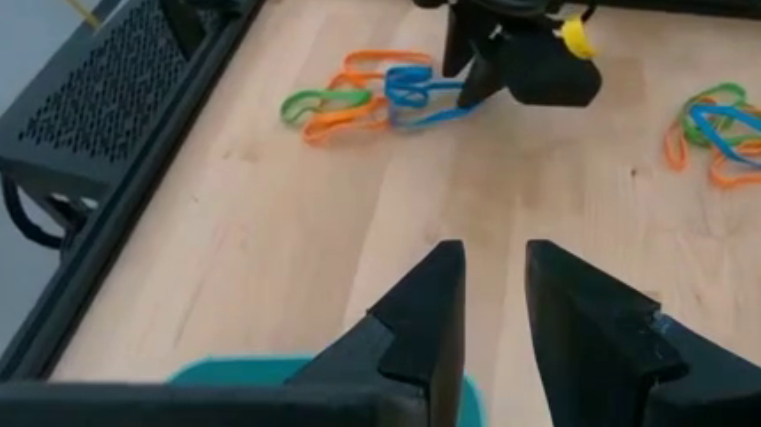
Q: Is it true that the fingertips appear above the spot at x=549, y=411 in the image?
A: yes
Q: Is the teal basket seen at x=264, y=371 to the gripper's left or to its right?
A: left
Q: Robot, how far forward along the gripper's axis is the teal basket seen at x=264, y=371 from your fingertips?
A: 0.130 m
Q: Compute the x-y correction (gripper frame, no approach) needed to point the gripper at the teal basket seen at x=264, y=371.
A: 0.097 m to the left, 0.127 m down
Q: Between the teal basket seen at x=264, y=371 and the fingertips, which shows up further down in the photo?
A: the teal basket seen at x=264, y=371
